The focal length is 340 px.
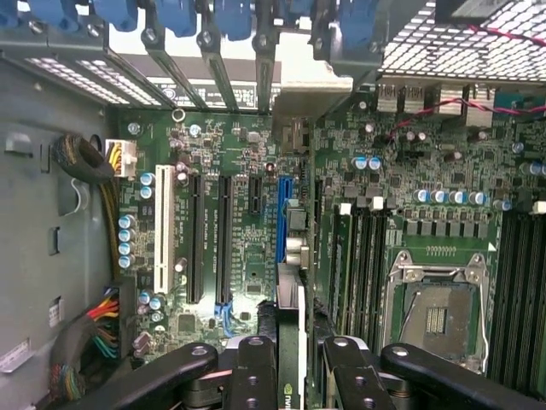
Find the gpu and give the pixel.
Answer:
(290, 328)

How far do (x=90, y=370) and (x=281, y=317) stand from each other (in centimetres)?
13.8

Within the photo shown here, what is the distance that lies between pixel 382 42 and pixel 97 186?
0.19 meters

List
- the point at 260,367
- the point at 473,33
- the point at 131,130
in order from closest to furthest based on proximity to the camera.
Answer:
the point at 260,367 < the point at 473,33 < the point at 131,130

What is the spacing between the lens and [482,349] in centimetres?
24.9

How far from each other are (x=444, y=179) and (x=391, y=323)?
11.1cm

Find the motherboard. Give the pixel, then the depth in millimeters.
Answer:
(248, 257), 239 millimeters

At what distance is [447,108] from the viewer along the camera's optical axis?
0.677 ft

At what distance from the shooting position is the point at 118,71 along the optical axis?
0.15 m

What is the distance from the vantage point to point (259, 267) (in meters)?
0.24

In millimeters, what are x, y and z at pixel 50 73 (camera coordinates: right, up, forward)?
(-101, 62, 151)

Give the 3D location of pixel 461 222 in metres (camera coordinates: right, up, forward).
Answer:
(0.137, -0.010, 0.240)

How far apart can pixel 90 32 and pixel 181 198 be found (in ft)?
0.42

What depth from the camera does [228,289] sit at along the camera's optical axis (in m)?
0.24

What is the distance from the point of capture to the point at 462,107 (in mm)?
210

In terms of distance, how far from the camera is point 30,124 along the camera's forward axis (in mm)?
154

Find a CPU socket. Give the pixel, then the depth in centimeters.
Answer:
(435, 317), 24.6 centimeters

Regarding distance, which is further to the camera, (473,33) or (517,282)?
(517,282)

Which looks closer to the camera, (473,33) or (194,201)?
(473,33)

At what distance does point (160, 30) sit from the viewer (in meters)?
0.12
